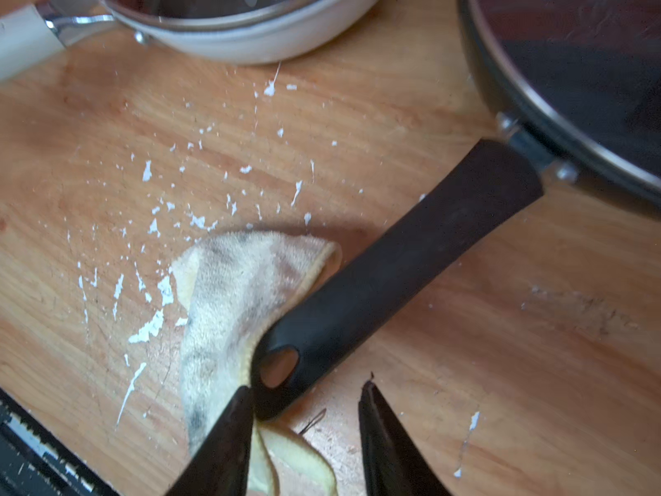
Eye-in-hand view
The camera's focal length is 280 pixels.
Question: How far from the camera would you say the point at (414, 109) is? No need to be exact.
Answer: Approximately 24 cm

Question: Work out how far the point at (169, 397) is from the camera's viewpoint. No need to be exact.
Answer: Approximately 22 cm

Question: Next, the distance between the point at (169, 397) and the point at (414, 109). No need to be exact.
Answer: Approximately 30 cm

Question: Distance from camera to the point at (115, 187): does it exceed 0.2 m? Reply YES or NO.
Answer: YES

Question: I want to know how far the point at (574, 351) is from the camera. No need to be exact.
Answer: Approximately 20 cm

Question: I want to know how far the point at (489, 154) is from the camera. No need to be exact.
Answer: Approximately 14 cm

